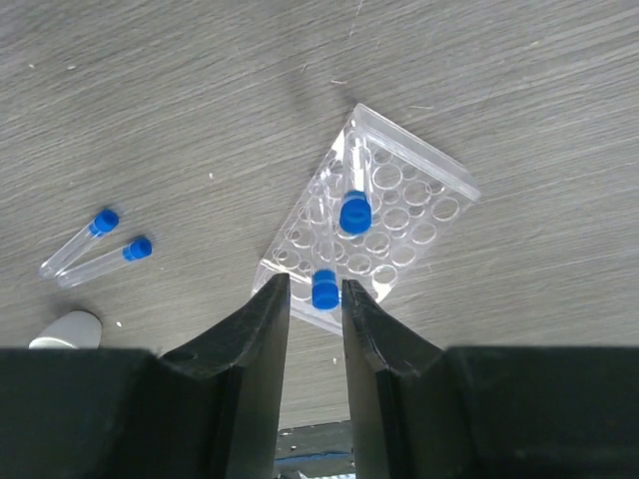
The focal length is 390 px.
point x=293, y=110 depth estimate (centimetres): 22
point x=96, y=203 z distance from camera (centimetres): 26
measured depth of point x=21, y=126 (centimetres): 23
